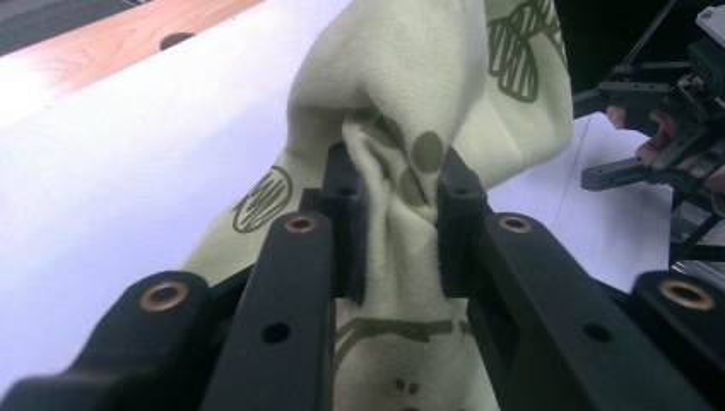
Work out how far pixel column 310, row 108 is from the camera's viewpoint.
From the viewpoint of this photo, pixel column 310, row 108 is 4.3 inches away.
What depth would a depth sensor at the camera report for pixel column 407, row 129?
From the viewpoint of this photo, pixel column 407, row 129 is 3.7 inches away.
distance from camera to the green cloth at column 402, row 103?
The distance between the lens and the green cloth at column 402, row 103 is 3.6 inches.
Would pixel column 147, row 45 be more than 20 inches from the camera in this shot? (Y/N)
N
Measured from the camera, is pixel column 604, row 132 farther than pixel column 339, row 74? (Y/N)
Y
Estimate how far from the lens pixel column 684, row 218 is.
The distance from the camera to pixel column 684, row 218 is 52.1 inches.
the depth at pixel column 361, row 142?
Along the camera's viewing axis, pixel column 361, row 142 is 3.9 inches out.
